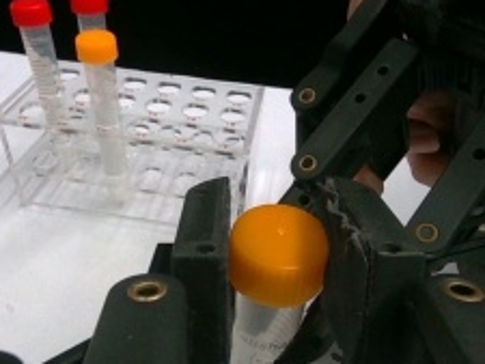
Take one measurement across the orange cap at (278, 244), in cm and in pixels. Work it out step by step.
Real size ~ 2.1 cm
Edge pixels: (278, 205), (278, 306)
Size in pixels = 306 - 205 = 101 px
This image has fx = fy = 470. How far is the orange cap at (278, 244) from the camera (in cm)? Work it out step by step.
Distance from the camera = focal length * real size / size in pixels = 470 * 2.1 / 101 = 9.8 cm
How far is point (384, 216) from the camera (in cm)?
8.3
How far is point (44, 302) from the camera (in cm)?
26.2
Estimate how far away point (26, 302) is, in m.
0.261
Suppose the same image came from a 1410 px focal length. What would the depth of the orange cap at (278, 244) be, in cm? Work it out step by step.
Distance from the camera = focal length * real size / size in pixels = 1410 * 2.1 / 101 = 29.3 cm
